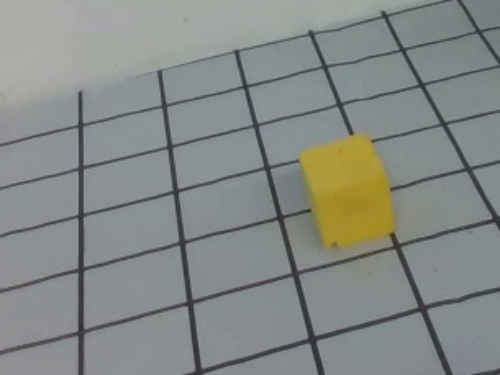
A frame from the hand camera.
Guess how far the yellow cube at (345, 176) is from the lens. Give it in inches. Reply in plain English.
Along the camera's viewing axis, the yellow cube at (345, 176) is 17.9 inches out.
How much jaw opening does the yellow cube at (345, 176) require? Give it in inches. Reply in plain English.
The physical width of the yellow cube at (345, 176) comes out to 1.4 inches.
